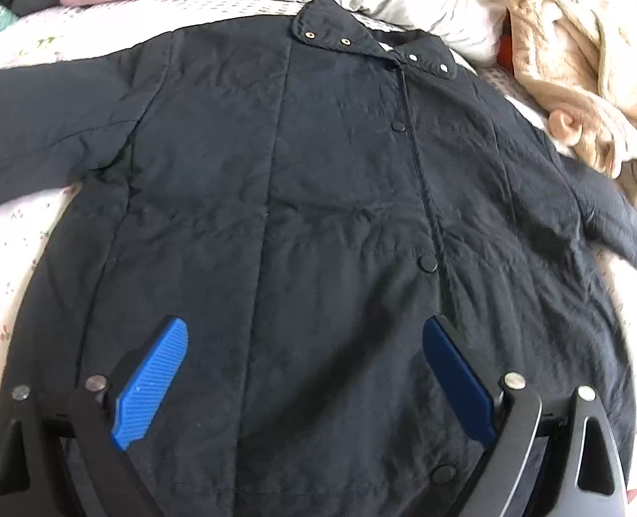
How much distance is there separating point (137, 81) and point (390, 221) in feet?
0.959

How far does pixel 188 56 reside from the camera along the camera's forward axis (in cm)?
25.3

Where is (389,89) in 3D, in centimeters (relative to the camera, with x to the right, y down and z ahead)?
(8.7, -20.0, 31.5)

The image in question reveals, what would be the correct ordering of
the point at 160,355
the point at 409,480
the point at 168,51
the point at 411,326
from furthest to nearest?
the point at 168,51 > the point at 411,326 > the point at 409,480 > the point at 160,355

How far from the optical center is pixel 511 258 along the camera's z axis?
25.3 cm

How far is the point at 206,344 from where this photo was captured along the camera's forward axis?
16.8 centimetres

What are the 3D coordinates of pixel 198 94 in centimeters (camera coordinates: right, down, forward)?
(-11.2, -15.3, 23.9)

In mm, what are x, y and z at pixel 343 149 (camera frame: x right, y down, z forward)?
(24, -98, 260)

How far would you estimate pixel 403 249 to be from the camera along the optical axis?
232 millimetres

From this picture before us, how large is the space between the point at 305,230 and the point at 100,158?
0.191 meters

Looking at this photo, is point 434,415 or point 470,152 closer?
point 434,415

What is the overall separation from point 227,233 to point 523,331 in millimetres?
257

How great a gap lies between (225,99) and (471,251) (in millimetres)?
264

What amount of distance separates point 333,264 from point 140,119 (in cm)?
21.6

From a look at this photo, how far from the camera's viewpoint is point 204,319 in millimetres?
174

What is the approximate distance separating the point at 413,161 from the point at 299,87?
139 mm

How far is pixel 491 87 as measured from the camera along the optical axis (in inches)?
13.83

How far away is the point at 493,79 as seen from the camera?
0.540 metres

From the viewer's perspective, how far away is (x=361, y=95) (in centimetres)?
29.9

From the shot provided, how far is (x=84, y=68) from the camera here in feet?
0.729

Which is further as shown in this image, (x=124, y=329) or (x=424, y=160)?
(x=424, y=160)

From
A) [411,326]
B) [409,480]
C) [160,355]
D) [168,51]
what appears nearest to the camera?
[160,355]

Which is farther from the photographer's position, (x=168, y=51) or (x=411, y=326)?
(x=168, y=51)
